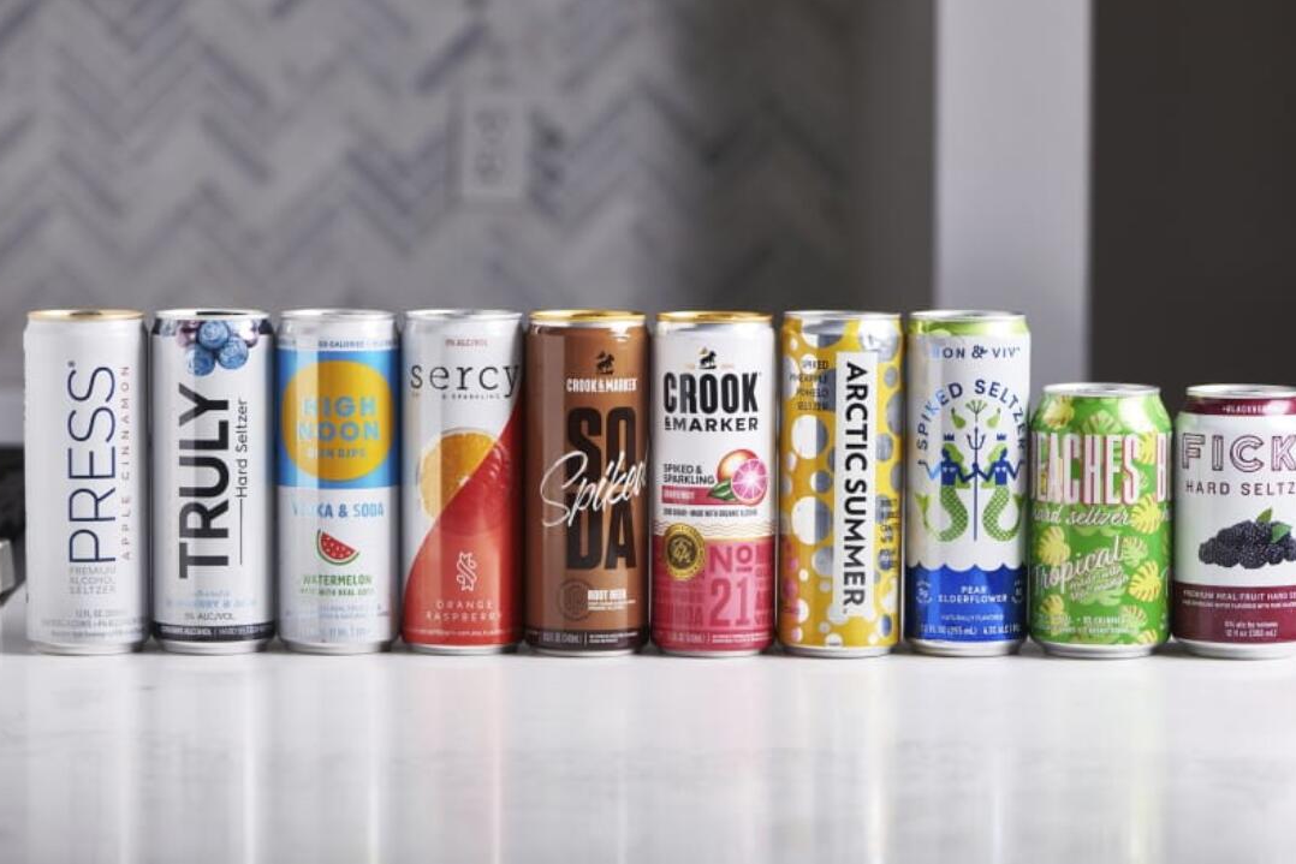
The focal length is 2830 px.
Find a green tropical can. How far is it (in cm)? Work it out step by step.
Pixel: (1100, 519)
Edge pixels: (1098, 655), (1100, 383)
Apparent span = sqrt((1100 - 1098)**2 + (655 - 383)**2) = 272 px
Real span ~ 12.3 cm
Depth = focal length * real span / apparent span = 2830 * 12.3 / 272 = 128.0 cm
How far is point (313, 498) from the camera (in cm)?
128.4
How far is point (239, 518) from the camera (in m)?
1.283
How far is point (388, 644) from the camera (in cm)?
129.9
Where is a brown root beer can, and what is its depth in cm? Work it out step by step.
Pixel: (586, 482)
Edge pixels: (586, 311), (586, 654)
Apparent span = 654 - 311 = 343 px
Real span ~ 15.5 cm
Depth = focal length * real span / apparent span = 2830 * 15.5 / 343 = 127.9 cm
